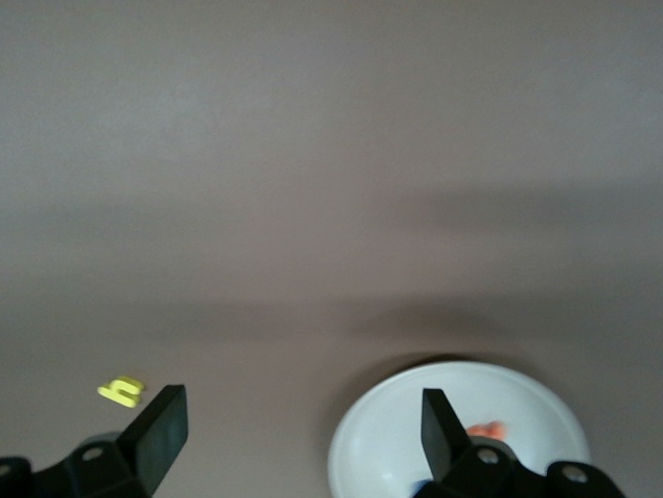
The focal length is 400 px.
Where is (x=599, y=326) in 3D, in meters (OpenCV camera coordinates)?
(0.203, 0.058, 0.304)

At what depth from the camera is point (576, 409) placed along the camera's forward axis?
1.052 ft

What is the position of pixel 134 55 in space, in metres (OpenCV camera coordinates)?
(-0.147, -0.143, 0.292)

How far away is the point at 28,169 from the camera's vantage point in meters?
0.320

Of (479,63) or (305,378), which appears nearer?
(479,63)

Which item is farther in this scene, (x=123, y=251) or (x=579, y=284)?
(x=123, y=251)

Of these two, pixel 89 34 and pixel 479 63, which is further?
pixel 89 34

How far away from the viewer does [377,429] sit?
1.107 ft

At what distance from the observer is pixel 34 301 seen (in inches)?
13.68

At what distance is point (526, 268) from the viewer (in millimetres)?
299

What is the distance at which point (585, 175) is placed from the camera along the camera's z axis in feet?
0.920

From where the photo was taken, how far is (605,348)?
30.7 cm

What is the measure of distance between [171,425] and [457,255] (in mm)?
230

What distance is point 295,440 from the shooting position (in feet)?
1.161

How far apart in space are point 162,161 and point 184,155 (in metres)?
0.019

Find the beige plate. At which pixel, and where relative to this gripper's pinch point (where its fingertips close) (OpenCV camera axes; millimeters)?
(383, 435), offset (53, 97, 175)

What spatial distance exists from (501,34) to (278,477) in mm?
401

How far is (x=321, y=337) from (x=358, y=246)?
0.271 ft
